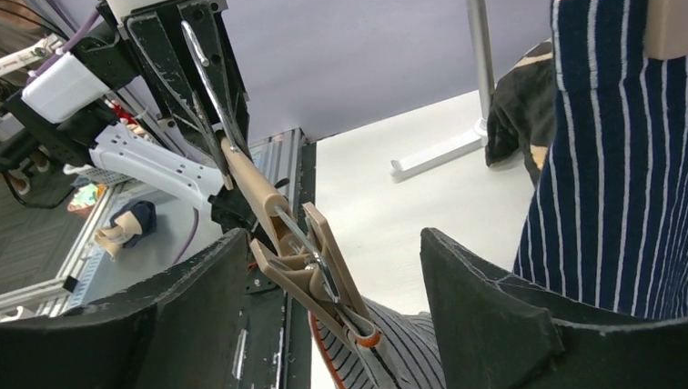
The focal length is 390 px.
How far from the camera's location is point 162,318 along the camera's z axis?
0.240ft

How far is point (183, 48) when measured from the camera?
279mm

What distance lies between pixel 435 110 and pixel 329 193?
0.867 ft

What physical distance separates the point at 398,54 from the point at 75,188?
2.87 m

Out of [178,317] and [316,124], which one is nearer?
[178,317]

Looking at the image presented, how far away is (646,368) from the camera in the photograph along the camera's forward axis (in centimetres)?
4.4

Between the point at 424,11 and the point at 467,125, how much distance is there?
0.740ft

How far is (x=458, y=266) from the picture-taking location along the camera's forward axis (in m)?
0.10

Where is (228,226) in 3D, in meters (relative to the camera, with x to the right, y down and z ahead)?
(-0.175, 0.049, 0.594)

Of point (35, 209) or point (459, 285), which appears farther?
point (35, 209)

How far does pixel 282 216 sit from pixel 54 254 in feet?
9.53

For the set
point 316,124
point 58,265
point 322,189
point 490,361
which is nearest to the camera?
point 490,361

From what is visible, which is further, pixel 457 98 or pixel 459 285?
pixel 457 98

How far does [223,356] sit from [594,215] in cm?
12.0

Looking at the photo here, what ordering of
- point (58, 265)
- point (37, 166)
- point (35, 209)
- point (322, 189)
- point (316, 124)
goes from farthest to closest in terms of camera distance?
1. point (37, 166)
2. point (35, 209)
3. point (58, 265)
4. point (316, 124)
5. point (322, 189)

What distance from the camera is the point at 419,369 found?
0.422ft

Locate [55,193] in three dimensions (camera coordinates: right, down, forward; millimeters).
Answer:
(-2196, -11, 2935)

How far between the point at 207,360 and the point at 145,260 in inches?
31.18

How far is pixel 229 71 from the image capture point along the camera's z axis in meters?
0.31

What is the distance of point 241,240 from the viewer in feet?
0.43

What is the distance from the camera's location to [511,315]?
0.07 m

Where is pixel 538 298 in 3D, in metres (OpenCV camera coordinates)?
(0.040, 0.022, 0.082)

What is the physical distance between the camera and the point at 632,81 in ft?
0.30
